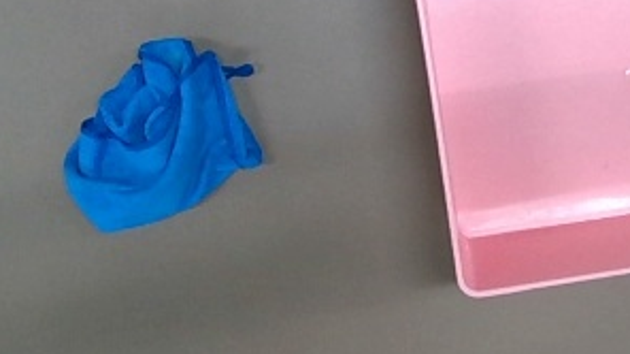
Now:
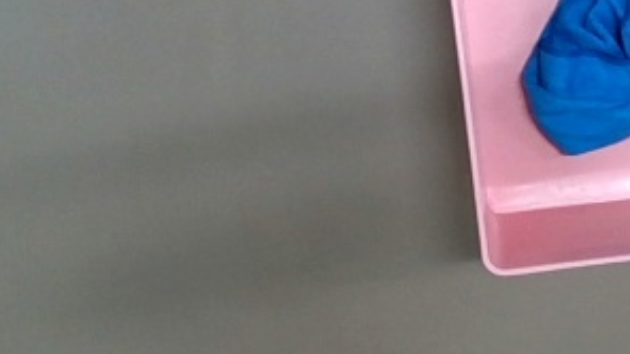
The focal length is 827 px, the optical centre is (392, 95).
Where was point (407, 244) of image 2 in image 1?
[382, 270]
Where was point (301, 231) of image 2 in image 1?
[277, 261]
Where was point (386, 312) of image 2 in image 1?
[362, 338]
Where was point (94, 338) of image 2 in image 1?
out of view
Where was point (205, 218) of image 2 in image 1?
[181, 251]
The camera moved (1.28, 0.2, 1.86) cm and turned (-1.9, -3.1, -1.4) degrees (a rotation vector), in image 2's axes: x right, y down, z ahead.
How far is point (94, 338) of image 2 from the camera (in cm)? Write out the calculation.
In image 1: out of view, so can't triangulate
Depth ≈ 66.5 cm
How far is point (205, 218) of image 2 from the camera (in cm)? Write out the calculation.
In image 1: (181, 251)
Lens distortion: small
Without the rotation = (181, 251) rotated by (1.9, 3.1, 1.4) degrees = (226, 216)
Disparity in x = 226 − 205 = 21 px
Pixels from centre = 226 − 392 = -166 px
Depth = (focal length × move right − pixels from centre × move ahead) / disparity = (827 × 1.28 − (-166) × 1.86) / 21 = (1058.56 − (-308.76)) / 21 = 1367.32 / 21 = 65.1 cm
